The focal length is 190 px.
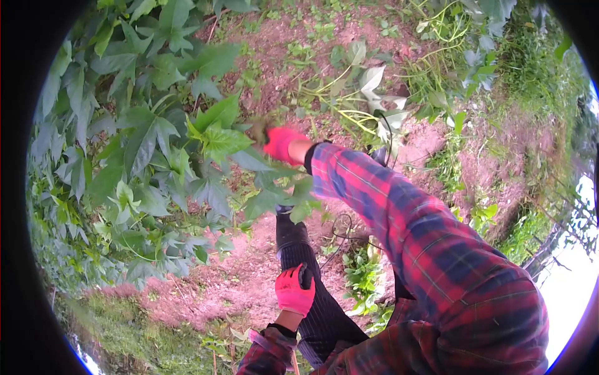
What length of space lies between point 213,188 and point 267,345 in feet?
1.129

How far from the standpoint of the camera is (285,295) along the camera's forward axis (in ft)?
1.300

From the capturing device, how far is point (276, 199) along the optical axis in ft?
1.509

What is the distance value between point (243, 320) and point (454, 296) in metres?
1.403

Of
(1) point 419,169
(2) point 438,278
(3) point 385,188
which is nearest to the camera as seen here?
(2) point 438,278

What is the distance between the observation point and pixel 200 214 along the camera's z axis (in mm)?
601

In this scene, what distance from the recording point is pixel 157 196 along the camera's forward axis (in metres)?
0.279

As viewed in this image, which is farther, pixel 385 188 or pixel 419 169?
pixel 419 169

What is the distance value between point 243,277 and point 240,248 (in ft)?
0.686

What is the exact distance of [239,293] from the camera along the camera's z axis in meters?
1.019

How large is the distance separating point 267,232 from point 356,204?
742 millimetres

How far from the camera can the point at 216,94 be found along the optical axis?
0.229 m

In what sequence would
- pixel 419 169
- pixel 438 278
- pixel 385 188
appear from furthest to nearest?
1. pixel 419 169
2. pixel 385 188
3. pixel 438 278

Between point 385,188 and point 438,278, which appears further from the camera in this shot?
point 385,188

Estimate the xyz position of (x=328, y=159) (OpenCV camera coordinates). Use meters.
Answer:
(0.016, -0.045, 0.320)

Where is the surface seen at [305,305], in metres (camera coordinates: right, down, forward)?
(-0.031, 0.285, 0.394)

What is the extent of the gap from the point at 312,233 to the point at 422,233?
786 millimetres

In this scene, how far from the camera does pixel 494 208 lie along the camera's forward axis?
2.473 ft

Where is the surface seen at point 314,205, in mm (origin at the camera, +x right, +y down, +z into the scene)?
(-13, 53, 536)

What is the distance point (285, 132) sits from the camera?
39.9 cm

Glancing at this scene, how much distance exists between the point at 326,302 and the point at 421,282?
356 mm

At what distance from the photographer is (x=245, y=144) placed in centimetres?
26.1
